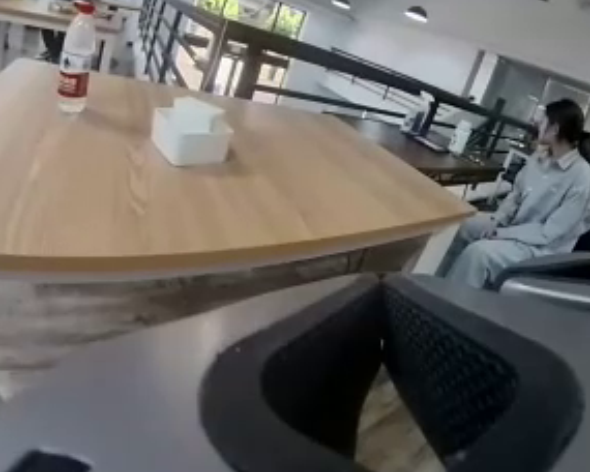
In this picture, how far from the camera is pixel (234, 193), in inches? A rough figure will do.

It's roughly 22 in from the lens.

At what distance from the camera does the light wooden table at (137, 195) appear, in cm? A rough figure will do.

The depth is 48 cm.

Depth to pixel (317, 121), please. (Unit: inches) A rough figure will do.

Depth: 46 in.

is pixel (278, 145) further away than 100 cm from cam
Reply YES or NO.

NO

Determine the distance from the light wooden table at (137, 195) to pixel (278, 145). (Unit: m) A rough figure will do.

Looks like 0.43 m.

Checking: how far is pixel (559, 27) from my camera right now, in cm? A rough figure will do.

Its depth is about 308 cm.

